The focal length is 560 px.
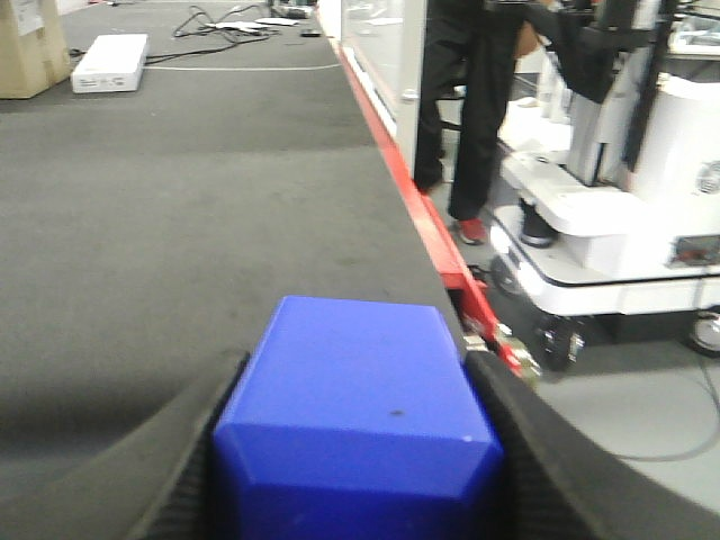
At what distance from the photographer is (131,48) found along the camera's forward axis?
5.211 feet

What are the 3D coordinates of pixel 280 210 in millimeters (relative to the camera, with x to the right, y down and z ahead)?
(-113, -58, 790)

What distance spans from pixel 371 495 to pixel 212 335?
0.481 m

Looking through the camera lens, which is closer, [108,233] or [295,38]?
[108,233]

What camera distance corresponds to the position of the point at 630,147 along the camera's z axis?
1493 millimetres

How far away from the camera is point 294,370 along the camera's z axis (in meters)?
0.103

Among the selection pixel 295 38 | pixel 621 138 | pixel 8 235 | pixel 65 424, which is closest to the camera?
pixel 65 424

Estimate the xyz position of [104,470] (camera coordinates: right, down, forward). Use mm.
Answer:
(-35, 30, 77)

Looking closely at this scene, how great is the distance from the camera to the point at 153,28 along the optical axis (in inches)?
91.80

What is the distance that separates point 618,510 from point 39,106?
1.426m

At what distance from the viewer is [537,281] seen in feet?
5.271

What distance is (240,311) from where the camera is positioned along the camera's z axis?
22.69 inches

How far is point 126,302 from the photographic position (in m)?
0.587

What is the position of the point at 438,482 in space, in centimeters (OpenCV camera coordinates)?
(1.2, 3.6, 8.6)

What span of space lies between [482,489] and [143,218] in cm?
74.4

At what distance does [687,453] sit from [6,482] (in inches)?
58.90

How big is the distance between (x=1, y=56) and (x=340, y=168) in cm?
86.4

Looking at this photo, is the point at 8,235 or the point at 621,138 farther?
the point at 621,138

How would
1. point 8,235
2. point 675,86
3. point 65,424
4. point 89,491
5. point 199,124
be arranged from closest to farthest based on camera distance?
point 89,491, point 65,424, point 8,235, point 199,124, point 675,86

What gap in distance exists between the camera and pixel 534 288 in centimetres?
161.2

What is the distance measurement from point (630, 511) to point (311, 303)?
3.42 inches

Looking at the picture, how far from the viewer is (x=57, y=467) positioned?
436 millimetres

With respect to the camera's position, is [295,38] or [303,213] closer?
[303,213]
